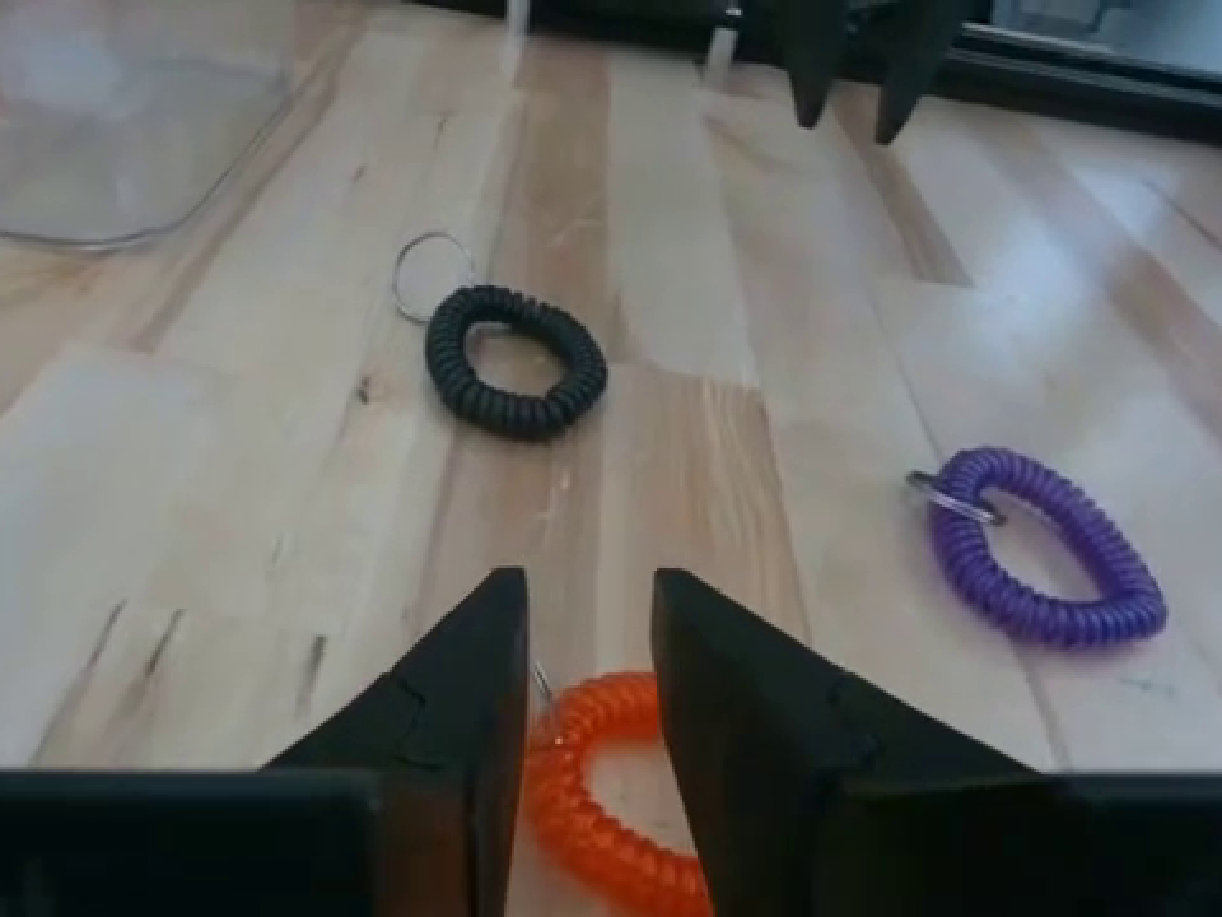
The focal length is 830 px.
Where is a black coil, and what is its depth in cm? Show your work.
Position in the image: (518, 416)
Opposite edges: (428, 331), (596, 399)
Apparent size = sqrt((596 - 428)**2 + (399 - 331)**2) = 181 px
True size ~ 4.5 cm
Depth = focal length * true size / apparent size = 830 * 4.5 / 181 = 20.6 cm
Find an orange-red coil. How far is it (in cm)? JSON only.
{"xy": [607, 711], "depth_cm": 13.9}
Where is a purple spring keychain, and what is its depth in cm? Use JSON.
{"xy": [1042, 620], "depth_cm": 16.7}
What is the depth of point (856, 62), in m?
0.43
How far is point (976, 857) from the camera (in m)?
0.04
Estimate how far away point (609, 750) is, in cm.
14.0
